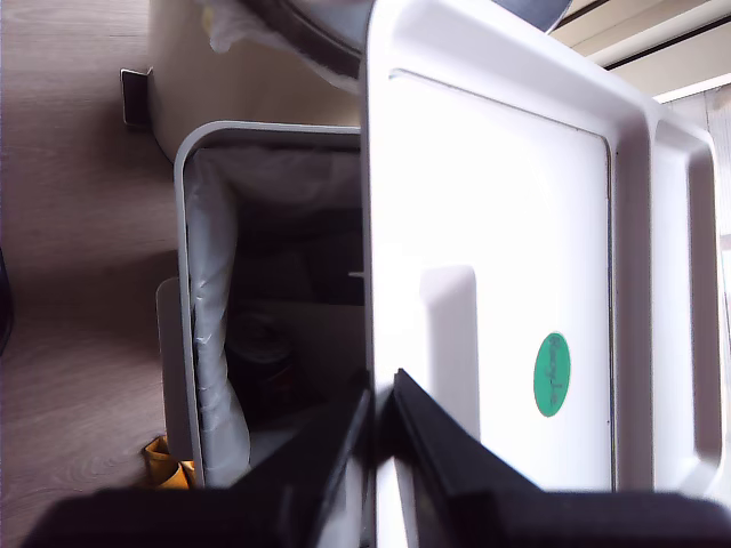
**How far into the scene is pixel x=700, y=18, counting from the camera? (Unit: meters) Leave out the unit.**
0.457

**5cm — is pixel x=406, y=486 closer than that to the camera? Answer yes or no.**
No

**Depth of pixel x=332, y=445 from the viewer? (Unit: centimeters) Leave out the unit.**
9.0

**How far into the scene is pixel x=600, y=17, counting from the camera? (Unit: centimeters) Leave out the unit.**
53.5

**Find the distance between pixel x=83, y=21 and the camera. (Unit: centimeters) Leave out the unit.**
82.5

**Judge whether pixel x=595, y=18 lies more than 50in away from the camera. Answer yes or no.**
No

